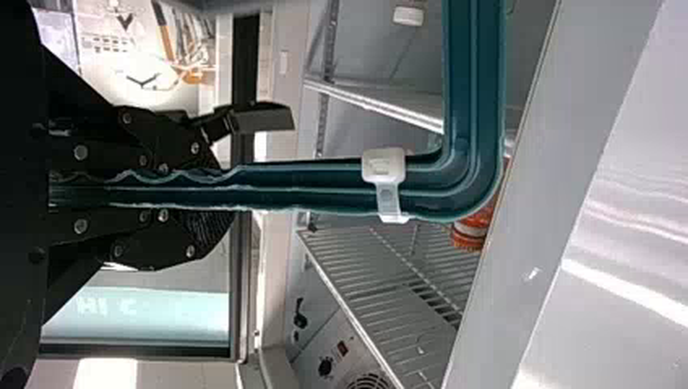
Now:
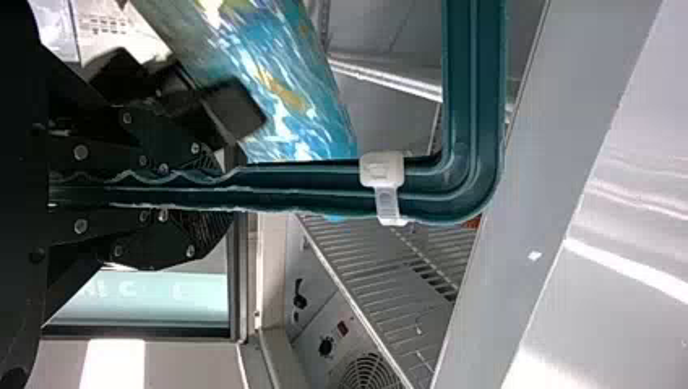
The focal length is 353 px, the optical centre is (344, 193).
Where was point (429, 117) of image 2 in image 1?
[429, 140]
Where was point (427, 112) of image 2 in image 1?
[427, 135]
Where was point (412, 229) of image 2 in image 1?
[412, 248]
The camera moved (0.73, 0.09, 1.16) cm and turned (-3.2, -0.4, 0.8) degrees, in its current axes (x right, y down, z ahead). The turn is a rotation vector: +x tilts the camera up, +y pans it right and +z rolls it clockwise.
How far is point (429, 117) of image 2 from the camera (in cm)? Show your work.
In image 1: (429, 140)
Lens distortion: small
Without the rotation = (429, 140) rotated by (3.2, 0.4, -0.8) degrees = (432, 118)
Shift in x = 432 − 429 = 3 px, too small to triangulate
Depth by eye ≈ 60.7 cm
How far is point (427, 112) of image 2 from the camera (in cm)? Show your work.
In image 1: (427, 135)
Lens distortion: small
Without the rotation = (427, 135) rotated by (3.2, 0.4, -0.8) degrees = (430, 113)
Shift in x = 430 − 427 = 3 px, too small to triangulate
Depth by eye ≈ 60.6 cm
